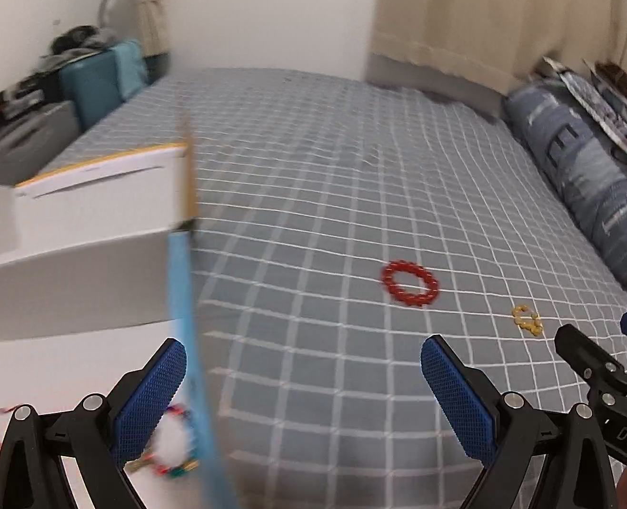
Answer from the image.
**Let me know the depth of the surface at (263, 181).**
~50.5 cm.

**Let me know the depth of the surface at (158, 468).**
~17.0 cm.

**Let me know the depth of the surface at (75, 296).**
~20.5 cm.

